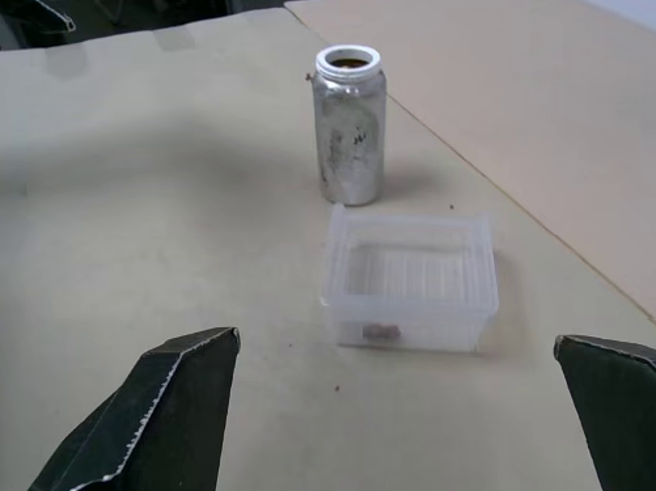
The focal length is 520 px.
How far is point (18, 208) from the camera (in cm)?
37.9
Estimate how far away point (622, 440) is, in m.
0.081
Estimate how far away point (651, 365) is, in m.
0.075
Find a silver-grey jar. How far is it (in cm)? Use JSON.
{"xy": [347, 81], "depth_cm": 33.1}
